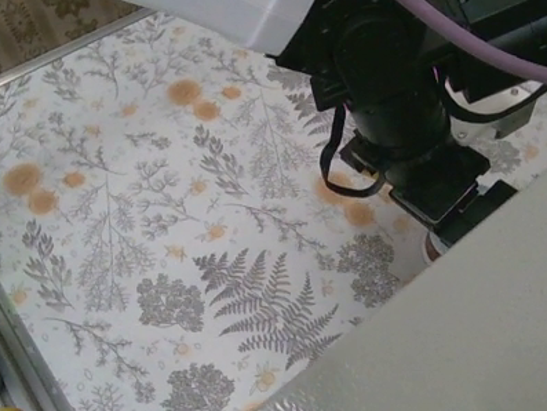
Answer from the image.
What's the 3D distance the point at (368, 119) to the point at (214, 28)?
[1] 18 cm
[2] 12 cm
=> [2] 12 cm
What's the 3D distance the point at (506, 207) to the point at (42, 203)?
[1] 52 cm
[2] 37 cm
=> [1] 52 cm
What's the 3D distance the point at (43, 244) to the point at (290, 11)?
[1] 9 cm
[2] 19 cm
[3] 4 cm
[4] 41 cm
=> [4] 41 cm
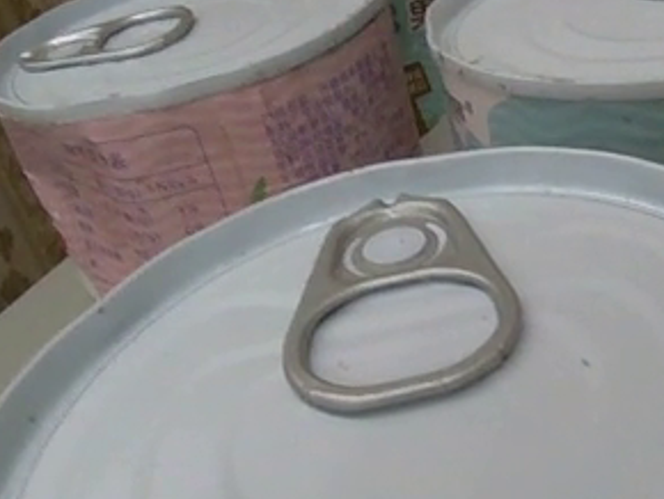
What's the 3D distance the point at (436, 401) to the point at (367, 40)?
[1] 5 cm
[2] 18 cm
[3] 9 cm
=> [3] 9 cm
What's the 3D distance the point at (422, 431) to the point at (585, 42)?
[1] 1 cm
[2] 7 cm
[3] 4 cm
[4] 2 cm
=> [2] 7 cm
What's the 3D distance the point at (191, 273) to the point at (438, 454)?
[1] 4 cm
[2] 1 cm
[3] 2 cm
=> [1] 4 cm
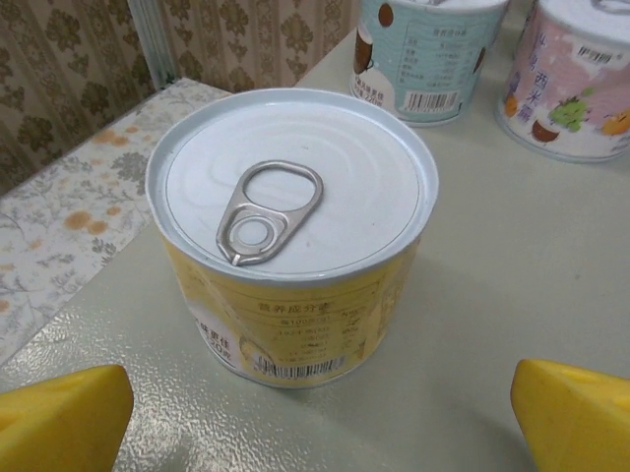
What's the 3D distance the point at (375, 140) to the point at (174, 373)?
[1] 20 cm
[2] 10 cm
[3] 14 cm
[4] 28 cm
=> [2] 10 cm
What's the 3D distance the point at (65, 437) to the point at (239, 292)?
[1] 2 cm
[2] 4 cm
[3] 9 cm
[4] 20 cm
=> [2] 4 cm
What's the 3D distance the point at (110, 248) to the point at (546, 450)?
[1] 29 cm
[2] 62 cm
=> [2] 62 cm
